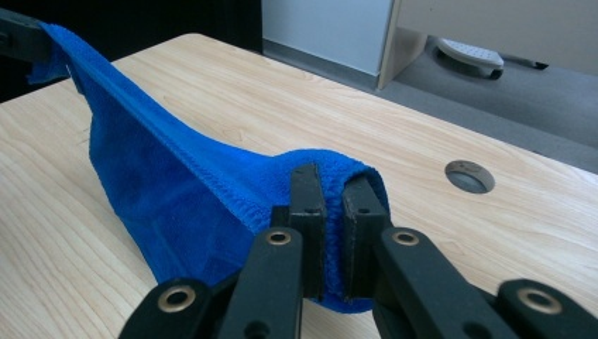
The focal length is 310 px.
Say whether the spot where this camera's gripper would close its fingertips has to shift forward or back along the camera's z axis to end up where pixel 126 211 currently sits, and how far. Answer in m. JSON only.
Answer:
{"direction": "forward", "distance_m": 0.136}

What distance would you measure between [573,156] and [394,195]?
1.359 m

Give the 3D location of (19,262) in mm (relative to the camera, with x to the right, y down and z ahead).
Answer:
(-230, 76, 250)

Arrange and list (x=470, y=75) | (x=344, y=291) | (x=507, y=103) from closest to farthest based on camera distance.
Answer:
(x=344, y=291) → (x=507, y=103) → (x=470, y=75)

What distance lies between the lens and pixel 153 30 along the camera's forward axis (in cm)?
126.9

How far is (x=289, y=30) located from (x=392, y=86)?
24.90 inches

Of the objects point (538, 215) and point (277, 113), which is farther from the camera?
point (277, 113)

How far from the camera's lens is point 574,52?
42.48 inches

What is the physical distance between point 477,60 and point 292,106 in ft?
5.242

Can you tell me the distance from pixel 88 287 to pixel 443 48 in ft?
6.388

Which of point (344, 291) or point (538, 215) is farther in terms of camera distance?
point (538, 215)

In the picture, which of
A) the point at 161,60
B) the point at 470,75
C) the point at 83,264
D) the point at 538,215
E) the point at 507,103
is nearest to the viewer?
the point at 83,264

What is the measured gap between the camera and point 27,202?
295 millimetres

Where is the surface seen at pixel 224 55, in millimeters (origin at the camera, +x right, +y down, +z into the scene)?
(-126, -194, 525)

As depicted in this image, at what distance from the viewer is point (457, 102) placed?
1.482m

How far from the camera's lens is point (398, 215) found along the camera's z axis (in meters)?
0.287

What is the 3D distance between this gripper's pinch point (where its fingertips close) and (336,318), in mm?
150

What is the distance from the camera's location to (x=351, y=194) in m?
0.089

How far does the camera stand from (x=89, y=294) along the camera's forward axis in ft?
0.761

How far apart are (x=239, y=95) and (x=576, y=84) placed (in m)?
1.969

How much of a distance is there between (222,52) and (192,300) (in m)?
0.541

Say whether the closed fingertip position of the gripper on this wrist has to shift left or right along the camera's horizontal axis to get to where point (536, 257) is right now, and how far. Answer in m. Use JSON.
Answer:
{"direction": "right", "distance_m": 0.192}

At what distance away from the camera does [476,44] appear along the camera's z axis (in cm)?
123.5

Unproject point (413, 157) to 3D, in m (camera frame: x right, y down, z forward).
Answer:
(0.130, -0.013, 0.344)

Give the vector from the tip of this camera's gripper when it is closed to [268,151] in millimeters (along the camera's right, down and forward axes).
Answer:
(-42, -26, 236)

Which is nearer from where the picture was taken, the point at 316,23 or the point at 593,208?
the point at 593,208

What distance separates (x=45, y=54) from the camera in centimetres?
20.4
